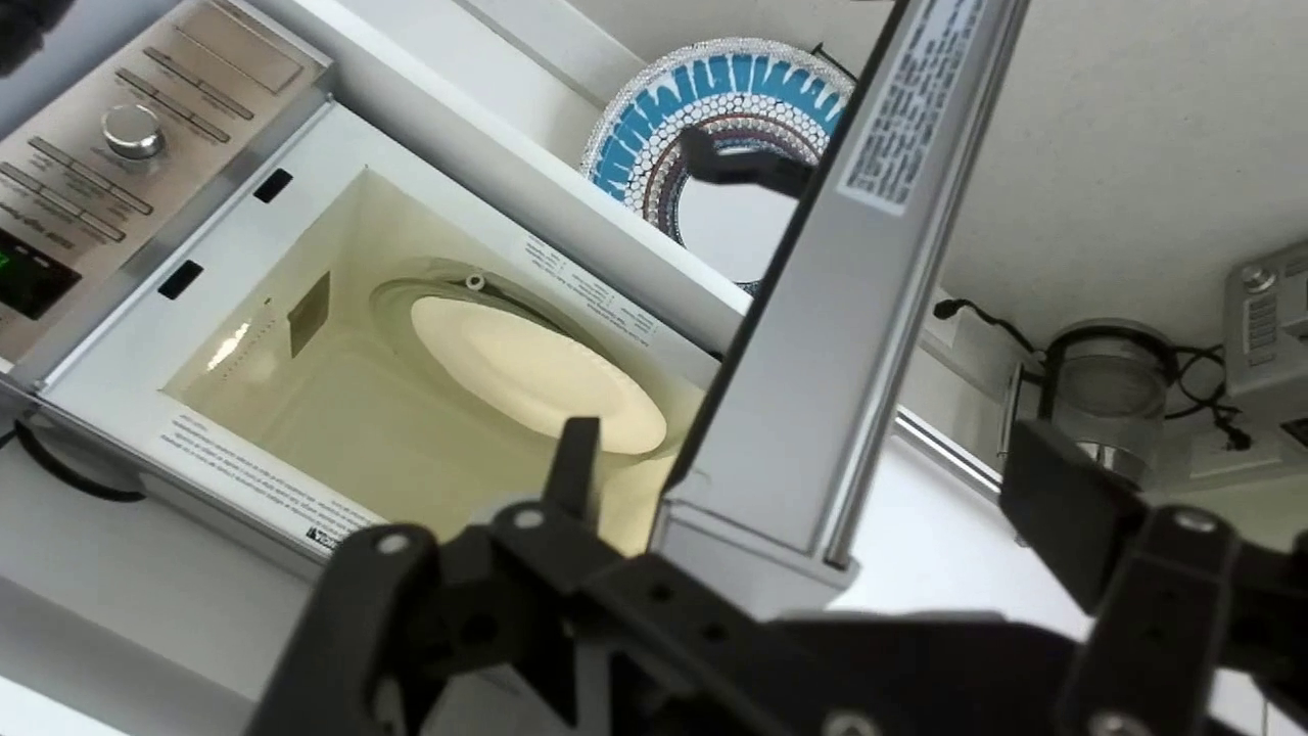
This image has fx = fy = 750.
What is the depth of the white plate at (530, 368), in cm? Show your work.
True size: about 22.8 cm
Opposite edges: (410, 313), (662, 439)
Size in pixels = sqrt((662 - 410)^2 + (439 - 313)^2) = 282 px
Depth = focal length * true size / size in pixels = 750 * 22.8 / 282 = 60.6 cm
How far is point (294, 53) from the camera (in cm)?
47.9
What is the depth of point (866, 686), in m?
0.075
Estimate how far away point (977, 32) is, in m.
0.204
